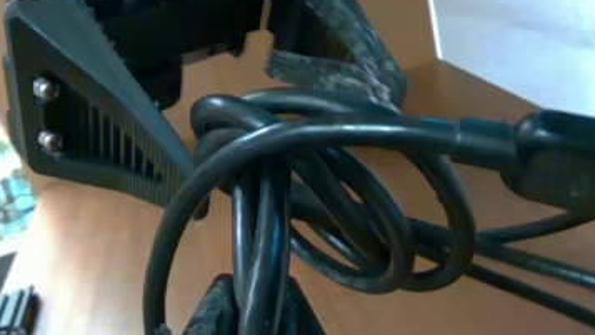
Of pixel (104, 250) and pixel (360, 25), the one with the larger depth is pixel (104, 250).
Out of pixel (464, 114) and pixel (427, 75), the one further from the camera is pixel (427, 75).
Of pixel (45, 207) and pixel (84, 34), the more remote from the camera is pixel (45, 207).
